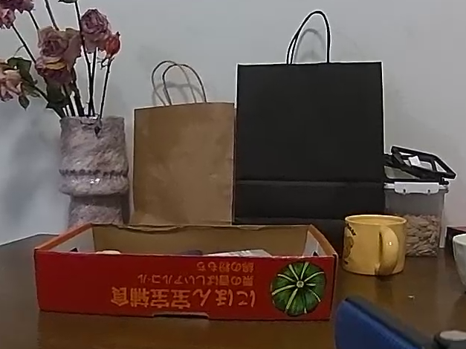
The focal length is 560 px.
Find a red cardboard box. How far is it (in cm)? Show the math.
Position in the image: (157, 269)
Endpoints: (35, 271), (334, 273)
Size in pixels = √((334 − 35)² + (273 − 271)²) = 299 px
Real size ≈ 32.2 cm
Distance from the camera = focal length × real size ÷ size in pixels = 560 × 32.2 ÷ 299 = 60.3 cm
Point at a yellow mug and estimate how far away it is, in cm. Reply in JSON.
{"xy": [372, 245], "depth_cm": 73.5}
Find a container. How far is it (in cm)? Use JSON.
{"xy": [418, 202], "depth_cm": 84.0}
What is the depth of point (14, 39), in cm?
118.6
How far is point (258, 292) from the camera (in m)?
0.559
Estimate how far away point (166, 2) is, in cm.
107.6
